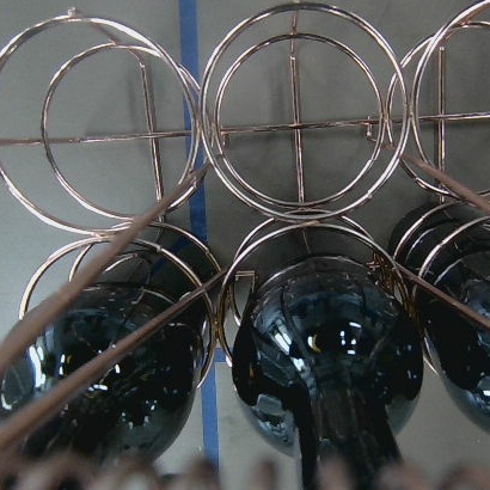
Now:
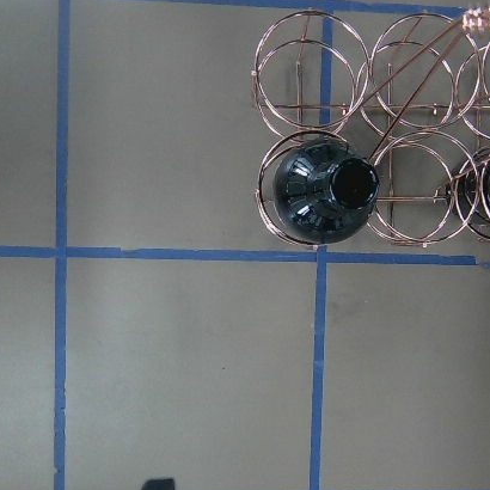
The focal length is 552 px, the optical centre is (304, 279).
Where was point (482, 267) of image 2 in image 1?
hidden
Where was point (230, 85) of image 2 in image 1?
[39, 108]
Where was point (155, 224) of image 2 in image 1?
out of view
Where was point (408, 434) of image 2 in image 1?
out of view
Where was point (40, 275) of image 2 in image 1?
out of view
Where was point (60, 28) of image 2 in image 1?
out of view
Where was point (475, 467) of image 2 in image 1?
out of view
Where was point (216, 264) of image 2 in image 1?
hidden
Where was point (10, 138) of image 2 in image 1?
out of view
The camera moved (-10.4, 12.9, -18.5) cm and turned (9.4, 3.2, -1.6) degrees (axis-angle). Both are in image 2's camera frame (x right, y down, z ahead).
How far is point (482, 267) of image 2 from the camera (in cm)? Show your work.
Same point in image 1: hidden, so can't triangulate
Estimated depth ≈ 54.6 cm
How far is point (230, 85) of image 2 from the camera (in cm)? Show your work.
Same point in image 1: (39, 108)
Lens distortion: small
With the camera's turn undone = (39, 108) rotated by (-9.4, -3.2, 1.6) degrees = (15, 192)
Shift in x = 15 − 230 = -215 px
Pixels from centre = 15 − 304 = -289 px
Depth = (focal length × move right − pixels from centre × move ahead) / shift = (552 × (-10.4) − (-289) × (-18.5)) / (-215) = (-5740.8 − 5346.5) / (-215) = -11087.3 / (-215) = 51.6 cm
